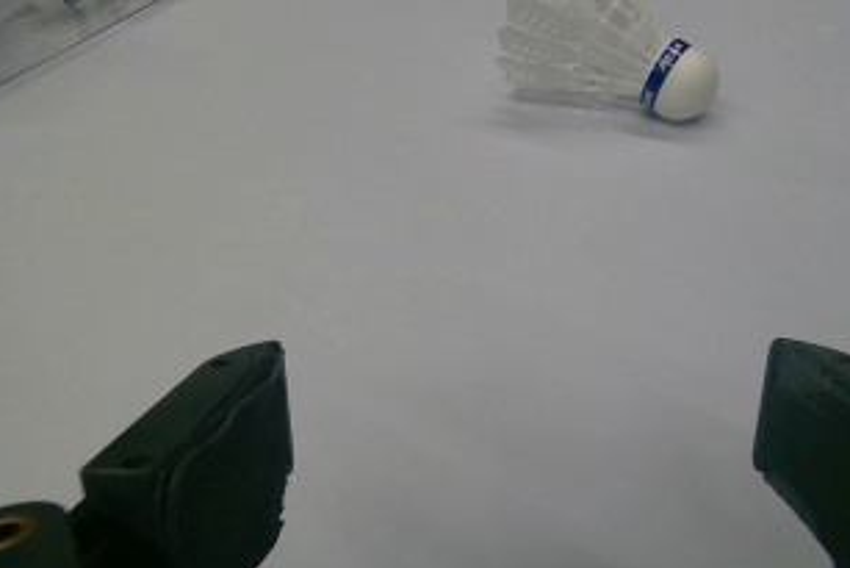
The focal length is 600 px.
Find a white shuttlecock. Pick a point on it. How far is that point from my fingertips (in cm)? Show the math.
Where the fingertips would meet: pixel (520, 367), depth ≈ 11.2 cm
White shuttlecock: pixel (588, 48), depth ≈ 22.3 cm
Ahead = object depth − fingertip depth = 22.3 − 11.2 = 11.1 cm
Right of the fingertips ≈ 3.4 cm
Down from the fingertips ≈ -11.2 cm
Distance = √(ahead² + right² + down²) = √(11.1² + 3.4² + (-11.2)²) = 16.1 cm
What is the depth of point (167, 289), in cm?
20.4
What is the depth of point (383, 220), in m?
0.215
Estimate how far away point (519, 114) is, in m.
0.250
